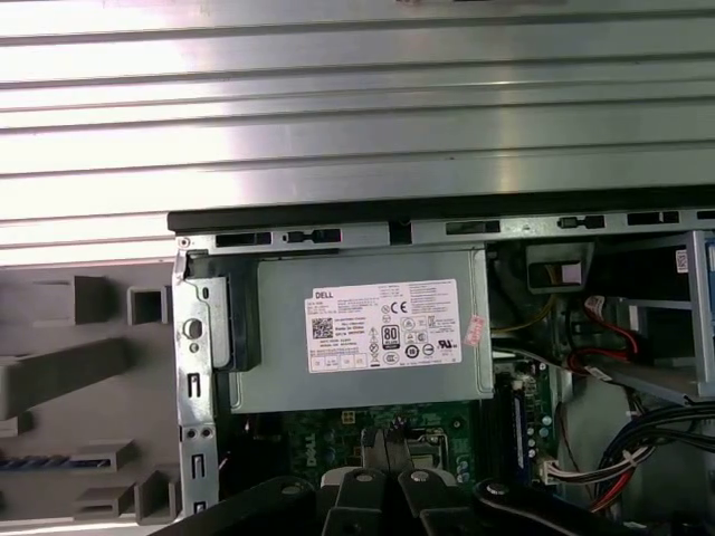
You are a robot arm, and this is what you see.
Taking point column 669, row 235 as the reference, how far behind it is point column 53, row 242 in depth?
a) 8cm
b) 14cm

b

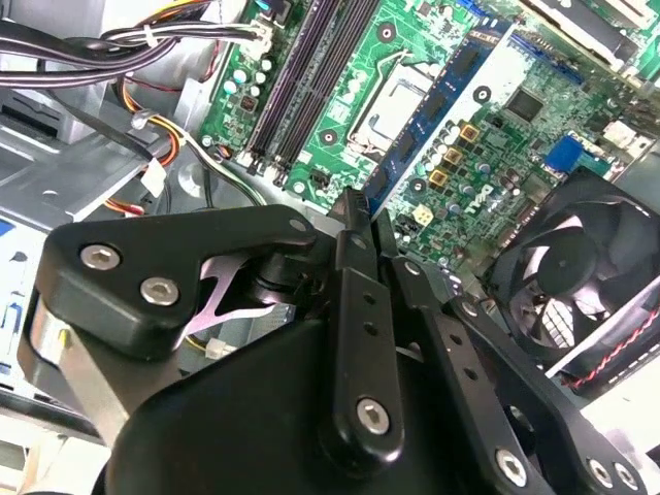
Taking point column 460, row 68 as the reference, how far behind it is point column 429, row 225 in depth?
a) 17cm
b) 11cm

a

